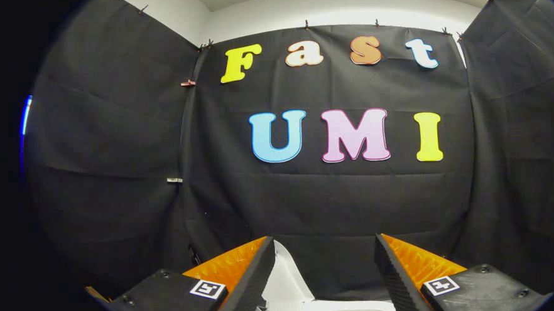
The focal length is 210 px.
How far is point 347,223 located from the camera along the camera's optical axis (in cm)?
95.3

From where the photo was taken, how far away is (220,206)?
1.148 metres

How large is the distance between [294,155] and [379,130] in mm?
494

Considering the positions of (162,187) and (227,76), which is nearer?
(162,187)

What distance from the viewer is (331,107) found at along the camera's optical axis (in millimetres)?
1122

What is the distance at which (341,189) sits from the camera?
0.987 metres

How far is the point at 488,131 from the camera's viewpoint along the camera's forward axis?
0.718 metres

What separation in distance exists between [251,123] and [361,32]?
114.3 centimetres

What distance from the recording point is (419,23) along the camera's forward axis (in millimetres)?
1112

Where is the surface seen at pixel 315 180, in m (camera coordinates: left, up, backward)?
(-0.190, -0.149, -1.027)

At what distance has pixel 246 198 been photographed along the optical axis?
109.3 centimetres

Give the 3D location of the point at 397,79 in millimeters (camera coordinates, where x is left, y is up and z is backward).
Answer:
(-742, 574, -1065)

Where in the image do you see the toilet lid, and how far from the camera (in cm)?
(285, 285), 61.4 cm

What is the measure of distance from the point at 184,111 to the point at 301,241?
1.221m

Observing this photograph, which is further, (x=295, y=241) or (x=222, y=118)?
(x=222, y=118)

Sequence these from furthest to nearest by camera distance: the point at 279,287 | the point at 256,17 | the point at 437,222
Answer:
the point at 256,17, the point at 437,222, the point at 279,287

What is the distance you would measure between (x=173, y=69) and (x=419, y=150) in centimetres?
175.1

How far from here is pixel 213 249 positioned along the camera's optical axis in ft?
3.680
